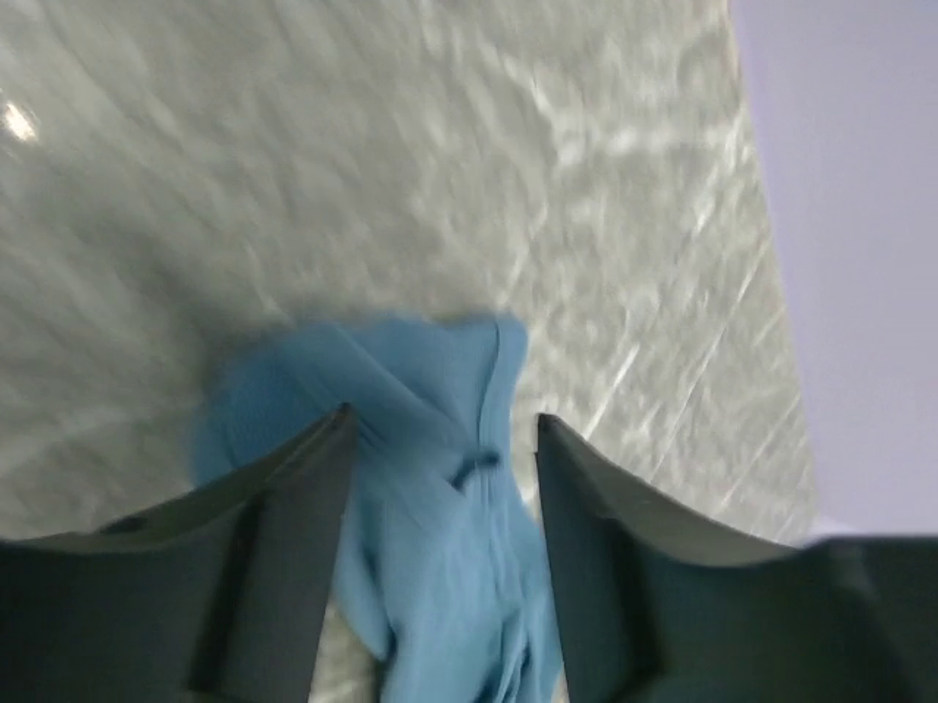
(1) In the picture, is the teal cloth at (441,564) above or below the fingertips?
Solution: below
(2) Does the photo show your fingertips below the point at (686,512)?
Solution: no
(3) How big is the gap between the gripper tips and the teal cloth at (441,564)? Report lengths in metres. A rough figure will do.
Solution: 0.11 metres
